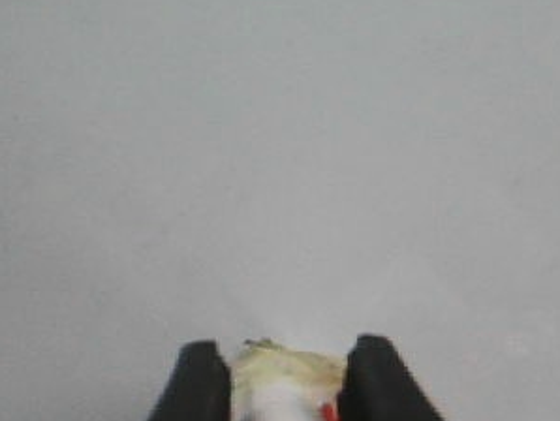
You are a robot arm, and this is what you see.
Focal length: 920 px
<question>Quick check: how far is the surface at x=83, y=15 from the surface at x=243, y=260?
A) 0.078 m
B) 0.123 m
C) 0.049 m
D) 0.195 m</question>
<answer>A) 0.078 m</answer>
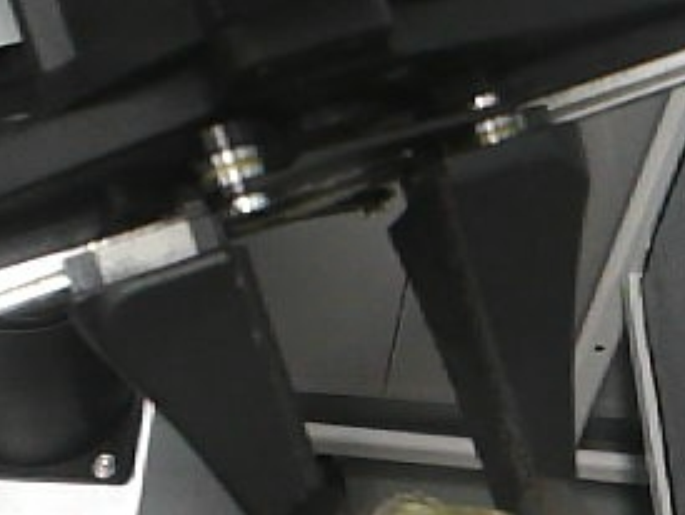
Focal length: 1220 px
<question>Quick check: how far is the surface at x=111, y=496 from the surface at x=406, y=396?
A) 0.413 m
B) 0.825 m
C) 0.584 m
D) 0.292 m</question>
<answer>B) 0.825 m</answer>
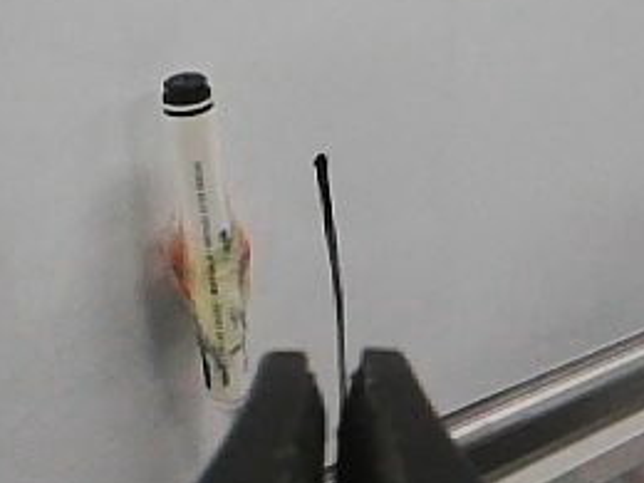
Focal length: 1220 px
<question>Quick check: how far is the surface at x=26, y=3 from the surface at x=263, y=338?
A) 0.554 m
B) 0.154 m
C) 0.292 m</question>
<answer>B) 0.154 m</answer>
